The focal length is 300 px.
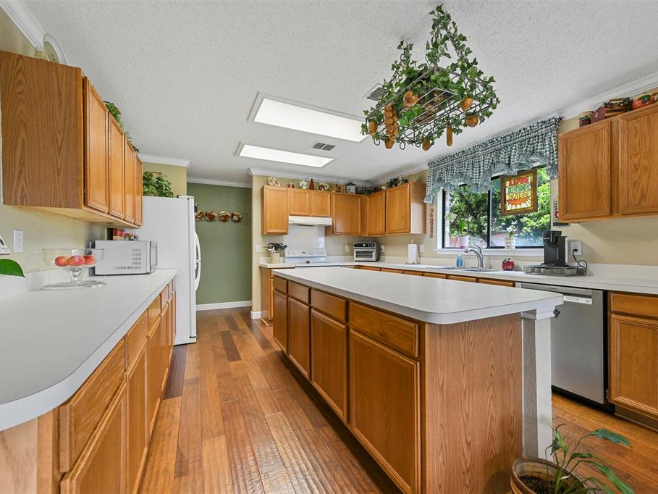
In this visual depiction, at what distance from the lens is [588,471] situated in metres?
1.42

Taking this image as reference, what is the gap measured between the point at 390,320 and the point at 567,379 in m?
1.91

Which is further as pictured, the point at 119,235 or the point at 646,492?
the point at 119,235

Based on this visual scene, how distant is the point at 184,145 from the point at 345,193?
2.77m

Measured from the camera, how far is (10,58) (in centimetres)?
158

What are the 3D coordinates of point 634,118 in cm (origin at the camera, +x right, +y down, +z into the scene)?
(222, -93, 204)

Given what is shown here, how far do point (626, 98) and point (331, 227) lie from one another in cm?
413

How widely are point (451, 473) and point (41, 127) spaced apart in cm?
251

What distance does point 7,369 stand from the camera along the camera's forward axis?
2.18 ft

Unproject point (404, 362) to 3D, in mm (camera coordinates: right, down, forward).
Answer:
(314, 475, 1211)

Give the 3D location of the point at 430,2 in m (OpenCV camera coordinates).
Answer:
(0.55, -1.32, 1.58)

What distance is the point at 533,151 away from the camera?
2.89m

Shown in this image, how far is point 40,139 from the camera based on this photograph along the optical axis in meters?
1.61

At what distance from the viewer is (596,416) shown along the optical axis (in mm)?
1950

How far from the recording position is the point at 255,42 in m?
1.94

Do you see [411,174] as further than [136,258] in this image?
Yes

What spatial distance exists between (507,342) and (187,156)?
444 centimetres

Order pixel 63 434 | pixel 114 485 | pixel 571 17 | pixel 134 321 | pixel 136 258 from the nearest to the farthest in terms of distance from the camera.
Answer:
pixel 63 434, pixel 114 485, pixel 134 321, pixel 571 17, pixel 136 258

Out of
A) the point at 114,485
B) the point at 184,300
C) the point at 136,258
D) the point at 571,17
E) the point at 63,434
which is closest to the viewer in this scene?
the point at 63,434

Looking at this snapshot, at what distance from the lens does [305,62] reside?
6.96 ft

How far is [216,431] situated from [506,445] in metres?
1.64

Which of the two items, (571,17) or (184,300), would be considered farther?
(184,300)

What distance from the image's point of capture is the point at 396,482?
125cm
